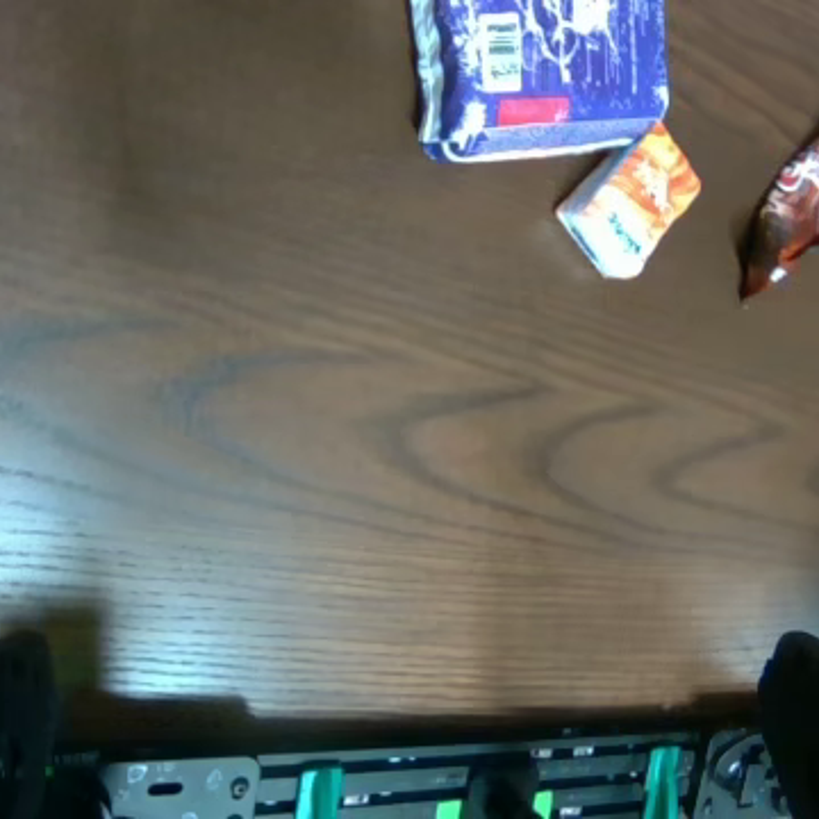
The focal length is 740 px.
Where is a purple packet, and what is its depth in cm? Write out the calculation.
Pixel: (544, 69)
Opposite edges: (422, 80), (665, 80)
Span in pixels = 665 - 422 = 243 px
Actual span: about 12.4 cm
Distance = focal length * actual span / span in pixels = 740 * 12.4 / 243 = 37.8 cm
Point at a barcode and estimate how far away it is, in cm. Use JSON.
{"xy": [494, 35], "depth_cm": 33.7}
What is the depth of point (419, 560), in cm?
41.6
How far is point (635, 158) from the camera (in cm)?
39.9
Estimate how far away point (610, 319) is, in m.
0.450
